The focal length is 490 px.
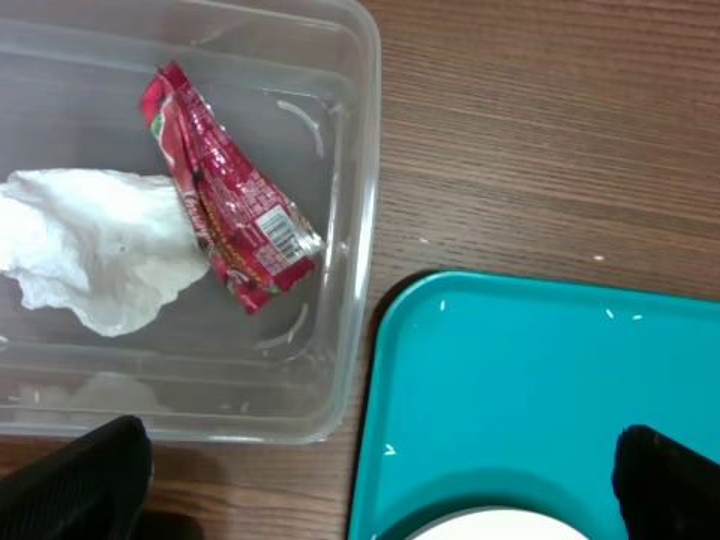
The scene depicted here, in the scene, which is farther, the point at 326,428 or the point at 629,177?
the point at 629,177

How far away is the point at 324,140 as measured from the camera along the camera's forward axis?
0.979 ft

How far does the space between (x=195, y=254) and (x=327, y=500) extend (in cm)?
17.5

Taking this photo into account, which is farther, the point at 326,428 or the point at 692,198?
the point at 692,198

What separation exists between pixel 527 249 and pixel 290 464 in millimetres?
205

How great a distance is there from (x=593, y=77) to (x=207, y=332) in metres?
0.295

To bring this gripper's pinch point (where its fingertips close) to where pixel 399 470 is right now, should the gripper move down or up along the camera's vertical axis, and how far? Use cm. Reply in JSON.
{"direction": "down", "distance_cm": 9.5}

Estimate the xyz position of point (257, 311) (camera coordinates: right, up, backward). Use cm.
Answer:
(-6.2, -2.5, -30.0)

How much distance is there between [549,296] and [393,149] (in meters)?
0.137

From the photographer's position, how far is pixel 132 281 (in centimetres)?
27.4

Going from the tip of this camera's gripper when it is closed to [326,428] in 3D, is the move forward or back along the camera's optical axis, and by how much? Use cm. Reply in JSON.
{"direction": "forward", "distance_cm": 11.0}

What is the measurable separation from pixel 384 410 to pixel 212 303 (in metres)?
0.125

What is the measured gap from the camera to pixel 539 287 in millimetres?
303

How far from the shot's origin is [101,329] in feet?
0.906

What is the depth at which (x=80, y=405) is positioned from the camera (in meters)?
0.296

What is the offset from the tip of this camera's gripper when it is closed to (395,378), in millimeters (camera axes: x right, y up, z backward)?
(19, -35, -213)

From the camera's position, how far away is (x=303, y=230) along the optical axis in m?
0.289

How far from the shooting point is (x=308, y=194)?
0.299 meters

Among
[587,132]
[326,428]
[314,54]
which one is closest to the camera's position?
[326,428]

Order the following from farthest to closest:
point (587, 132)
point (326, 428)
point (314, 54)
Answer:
point (587, 132) → point (314, 54) → point (326, 428)

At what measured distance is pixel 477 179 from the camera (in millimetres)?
309

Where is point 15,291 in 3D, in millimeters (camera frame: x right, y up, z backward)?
(-199, -13, -290)

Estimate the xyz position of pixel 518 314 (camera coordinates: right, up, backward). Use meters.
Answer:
(0.103, -0.029, -0.312)

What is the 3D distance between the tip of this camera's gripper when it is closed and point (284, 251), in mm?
201

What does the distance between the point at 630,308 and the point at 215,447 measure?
28.3cm

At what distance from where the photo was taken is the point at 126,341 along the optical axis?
29.5 centimetres

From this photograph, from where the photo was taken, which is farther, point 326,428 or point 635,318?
point 635,318
